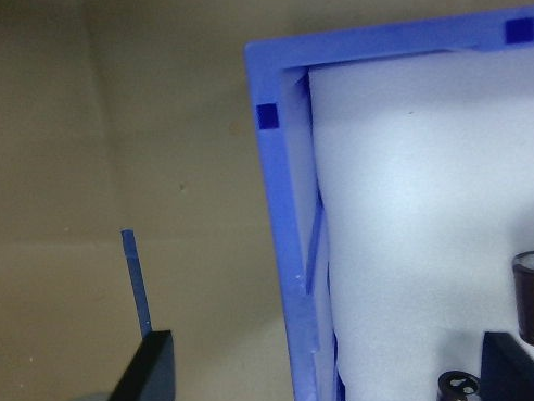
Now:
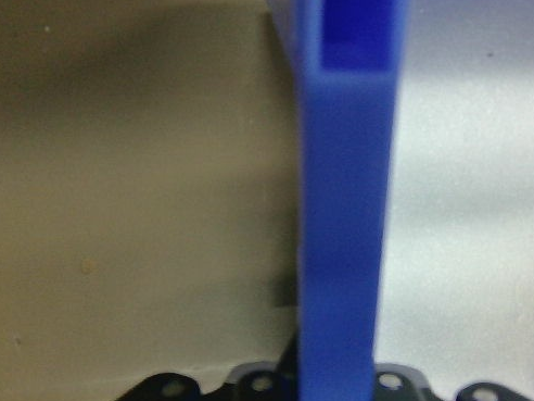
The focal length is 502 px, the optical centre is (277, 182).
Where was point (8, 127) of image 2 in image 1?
[187, 14]
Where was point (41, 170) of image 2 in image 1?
[208, 48]
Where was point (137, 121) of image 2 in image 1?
[279, 8]
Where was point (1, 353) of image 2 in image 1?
[169, 195]
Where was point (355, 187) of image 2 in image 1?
moved
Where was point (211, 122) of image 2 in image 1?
[336, 8]
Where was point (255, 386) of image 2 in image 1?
on the gripper
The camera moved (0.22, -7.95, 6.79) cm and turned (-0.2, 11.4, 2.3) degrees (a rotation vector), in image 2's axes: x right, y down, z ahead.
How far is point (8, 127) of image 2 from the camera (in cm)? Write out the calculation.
Same point in image 1: (187, 14)
Lens distortion: small
Corrected for the turn = (187, 14) rotated by (0.2, -11.4, -2.3) degrees = (71, 8)
Parallax in y = 8 - 127 = -119 px
Pixels from centre = 8 - 182 = -174 px
Depth = (focal length * move down - pixels from centre * move ahead) / parallax = (502 * (-7.95) - (-174) * 6.79) / (-119) = (-3990.9 - (-1181.46)) / (-119) = -2809.44 / (-119) = 23.6 cm
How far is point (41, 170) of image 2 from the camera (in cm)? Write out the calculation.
Same point in image 1: (208, 48)
Lens distortion: small
Corrected for the turn = (208, 48) rotated by (0.2, -11.4, -2.3) degrees = (96, 44)
Parallax in y = 44 - 170 = -126 px
Pixels from centre = 44 - 182 = -138 px
Depth = (focal length * move down - pixels from centre * move ahead) / parallax = (502 * (-7.95) - (-138) * 6.79) / (-126) = (-3990.9 - (-937.02)) / (-126) = -3053.88 / (-126) = 24.2 cm
